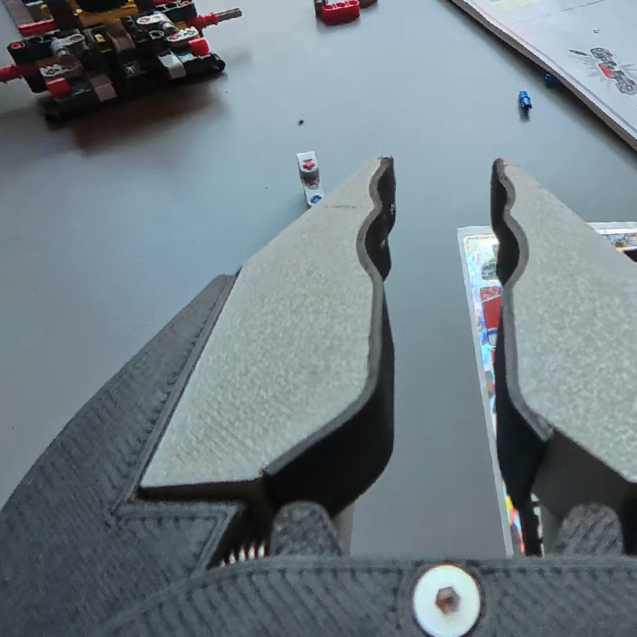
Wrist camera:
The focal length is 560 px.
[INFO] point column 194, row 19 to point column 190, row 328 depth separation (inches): 8
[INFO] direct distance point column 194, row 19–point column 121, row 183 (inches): 4
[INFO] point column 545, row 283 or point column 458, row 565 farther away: point column 545, row 283
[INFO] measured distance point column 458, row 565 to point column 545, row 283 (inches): 2
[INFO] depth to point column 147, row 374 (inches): 3
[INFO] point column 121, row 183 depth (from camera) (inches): 10
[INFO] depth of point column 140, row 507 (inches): 3
